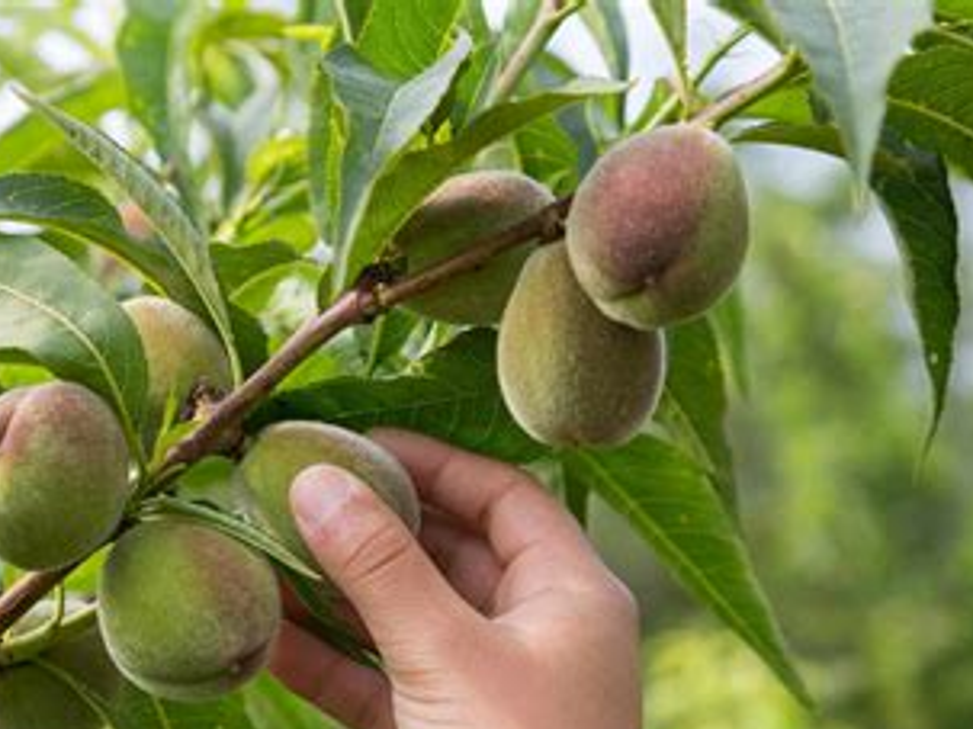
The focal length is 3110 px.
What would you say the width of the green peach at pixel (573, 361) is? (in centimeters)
About 3.5 cm
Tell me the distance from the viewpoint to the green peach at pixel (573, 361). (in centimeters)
About 65.3 cm
